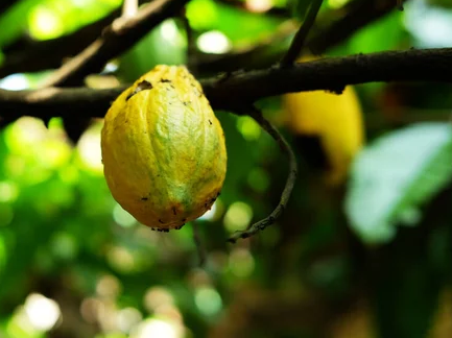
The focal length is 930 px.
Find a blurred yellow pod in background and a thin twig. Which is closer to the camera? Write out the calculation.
Blurred yellow pod in background: at (329, 125), depth: about 111.9 cm
Thin twig: at (287, 185), depth: about 73.0 cm
Compare the depths: 73.0 < 111.9
Closer: thin twig
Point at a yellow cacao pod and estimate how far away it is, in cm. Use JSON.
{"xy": [164, 148], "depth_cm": 74.2}
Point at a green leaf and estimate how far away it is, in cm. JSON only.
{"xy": [400, 177], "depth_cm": 113.4}
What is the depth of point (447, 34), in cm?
134.7
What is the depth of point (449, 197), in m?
1.375
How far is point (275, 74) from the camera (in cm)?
77.8
